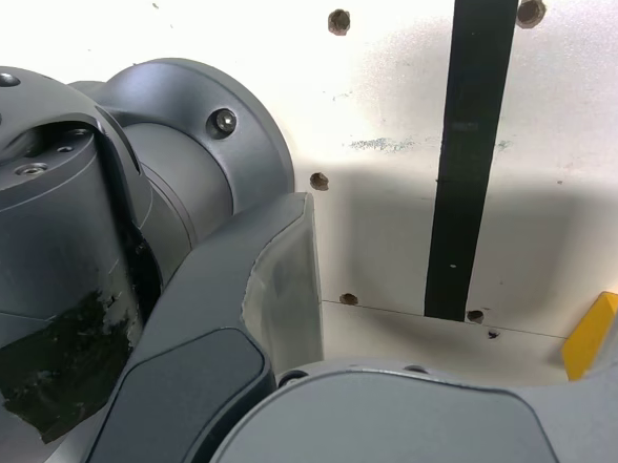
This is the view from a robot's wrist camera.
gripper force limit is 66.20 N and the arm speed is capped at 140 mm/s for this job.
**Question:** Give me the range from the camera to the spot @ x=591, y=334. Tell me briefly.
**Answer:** Somewhere near 178mm.

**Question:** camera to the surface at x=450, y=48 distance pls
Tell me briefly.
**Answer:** Around 146mm.

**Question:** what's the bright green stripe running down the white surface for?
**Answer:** the stripe is black, not green, and the photo doesn't show what it's for.

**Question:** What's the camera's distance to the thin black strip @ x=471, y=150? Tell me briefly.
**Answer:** Approximately 163mm.

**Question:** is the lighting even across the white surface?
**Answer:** no, it's bright toward the top and there are soft shadows lower down.

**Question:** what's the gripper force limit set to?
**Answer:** 66.20 N

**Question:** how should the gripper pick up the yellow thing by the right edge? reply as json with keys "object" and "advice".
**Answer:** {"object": "yellow thing at the right edge", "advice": "move the camera to see all of it first, then close the fingers gently on opposite sides"}

